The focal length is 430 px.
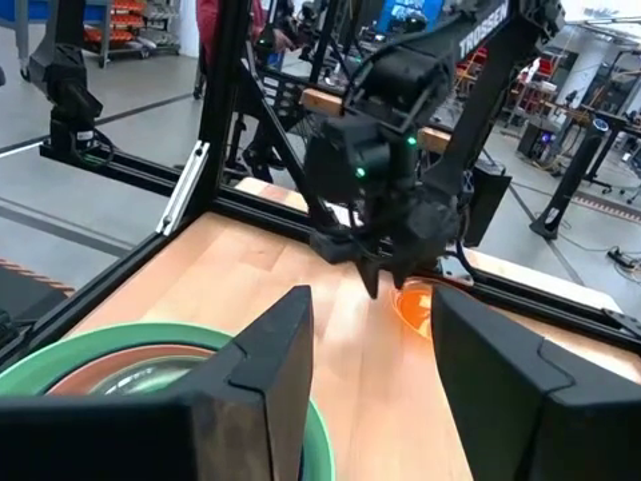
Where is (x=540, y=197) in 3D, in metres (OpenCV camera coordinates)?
(2.223, -0.438, 4.317)

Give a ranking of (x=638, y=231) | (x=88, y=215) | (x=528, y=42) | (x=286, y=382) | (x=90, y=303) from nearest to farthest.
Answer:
1. (x=286, y=382)
2. (x=90, y=303)
3. (x=528, y=42)
4. (x=88, y=215)
5. (x=638, y=231)

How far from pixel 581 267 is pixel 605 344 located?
112.60 inches

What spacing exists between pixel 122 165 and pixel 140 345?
0.46m

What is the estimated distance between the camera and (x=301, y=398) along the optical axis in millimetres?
88

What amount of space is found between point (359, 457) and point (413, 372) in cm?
13.9

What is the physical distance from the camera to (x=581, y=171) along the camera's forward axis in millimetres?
3352

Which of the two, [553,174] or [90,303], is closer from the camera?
[90,303]

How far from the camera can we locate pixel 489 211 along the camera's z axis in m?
2.68

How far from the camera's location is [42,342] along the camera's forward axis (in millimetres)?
392

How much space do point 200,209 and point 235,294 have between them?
8.08 inches

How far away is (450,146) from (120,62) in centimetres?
530.9

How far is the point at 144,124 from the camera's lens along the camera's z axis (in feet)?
11.23

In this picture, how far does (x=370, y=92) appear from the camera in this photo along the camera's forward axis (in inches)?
16.33

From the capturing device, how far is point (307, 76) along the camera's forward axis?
2048 millimetres

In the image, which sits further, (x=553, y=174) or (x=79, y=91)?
(x=553, y=174)

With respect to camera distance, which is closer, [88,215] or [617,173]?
[88,215]

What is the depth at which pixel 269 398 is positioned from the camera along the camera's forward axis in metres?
0.06

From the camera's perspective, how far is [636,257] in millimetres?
3532

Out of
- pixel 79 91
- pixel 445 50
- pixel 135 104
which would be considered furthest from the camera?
pixel 135 104

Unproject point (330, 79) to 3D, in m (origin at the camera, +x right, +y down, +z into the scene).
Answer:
(0.052, -0.810, 2.174)

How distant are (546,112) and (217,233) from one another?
5.33m

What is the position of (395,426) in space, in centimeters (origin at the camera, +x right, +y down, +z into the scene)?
(7.3, 17.9, 41.3)
